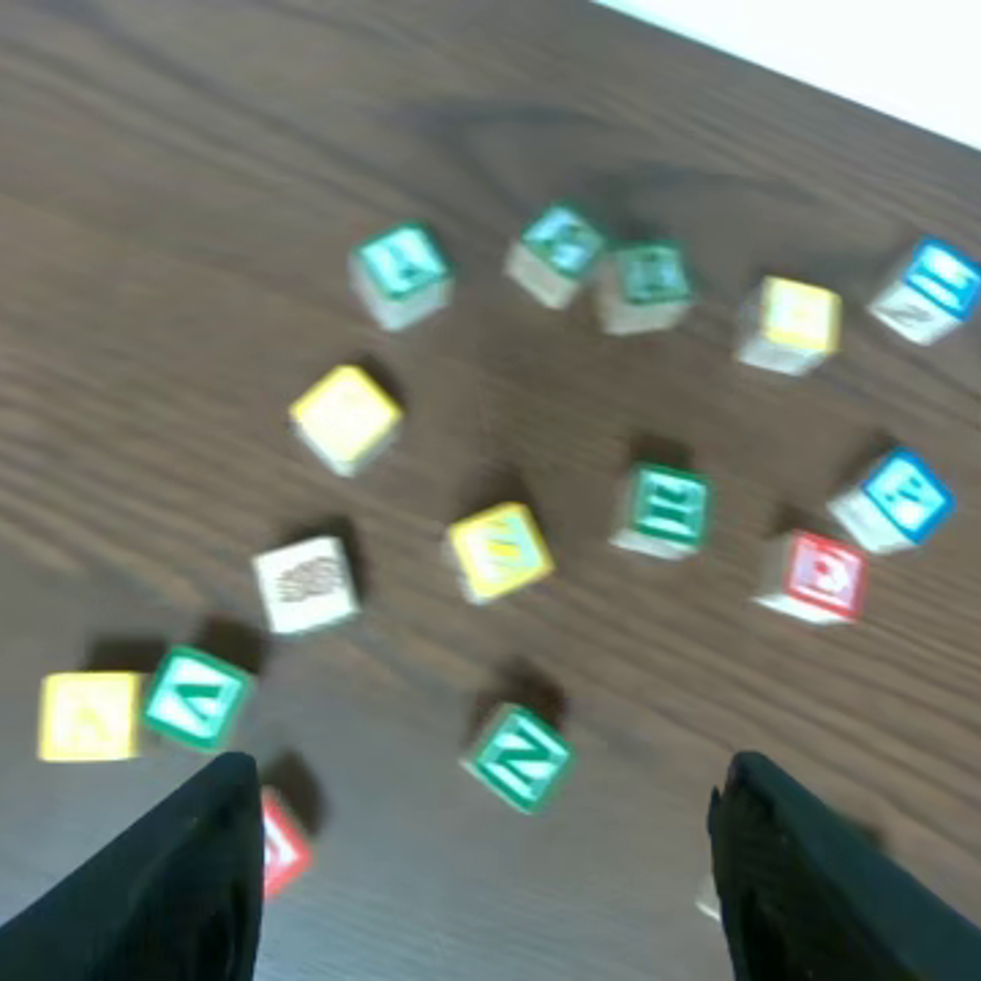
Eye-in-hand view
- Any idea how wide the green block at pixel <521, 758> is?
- 3 cm
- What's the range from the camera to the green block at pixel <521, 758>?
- 33 cm
